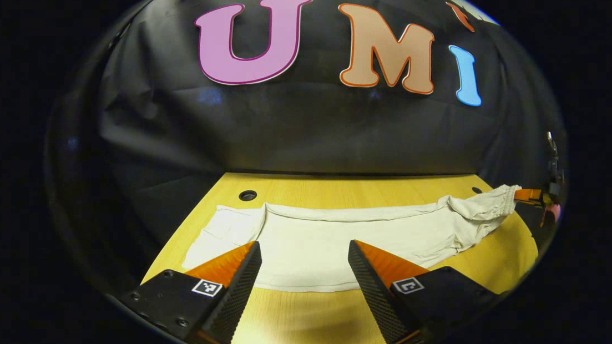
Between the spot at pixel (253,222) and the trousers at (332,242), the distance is 18.5 centimetres.
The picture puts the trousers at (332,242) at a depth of 34.3 centimetres.
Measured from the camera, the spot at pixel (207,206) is 44.1 centimetres away.
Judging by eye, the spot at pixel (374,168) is 53.7 centimetres from the camera.
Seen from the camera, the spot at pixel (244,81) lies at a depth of 37.5 centimetres.
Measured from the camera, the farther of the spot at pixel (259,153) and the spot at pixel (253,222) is the spot at pixel (259,153).
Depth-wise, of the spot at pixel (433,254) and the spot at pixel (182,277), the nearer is the spot at pixel (182,277).
